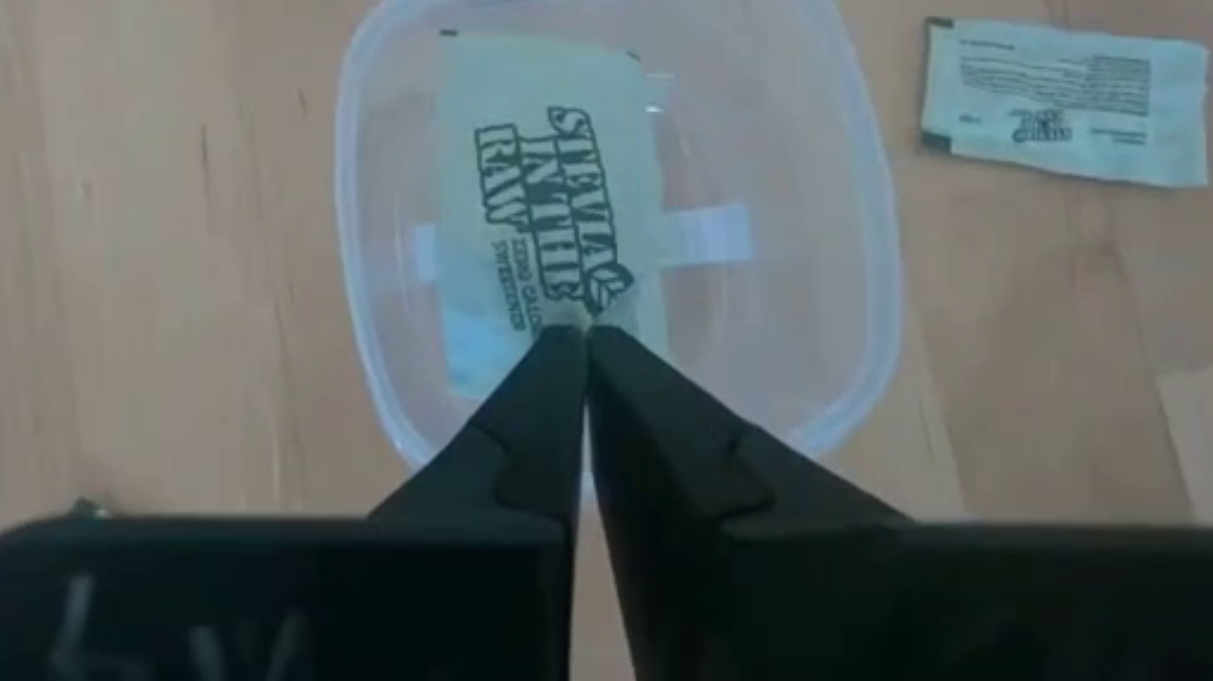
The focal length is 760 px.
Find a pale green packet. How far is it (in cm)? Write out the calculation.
Position in the image: (1059, 100)
Edge pixels: (927, 88), (1201, 116)
Size in the image = √((1201 - 927)² + (116 - 88)²) = 275 px
True size ≈ 6.5 cm
Depth = focal length · true size / size in the image = 760 · 6.5 / 275 = 18.0 cm
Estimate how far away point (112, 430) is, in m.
0.17
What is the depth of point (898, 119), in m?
0.18
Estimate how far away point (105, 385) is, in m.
0.17
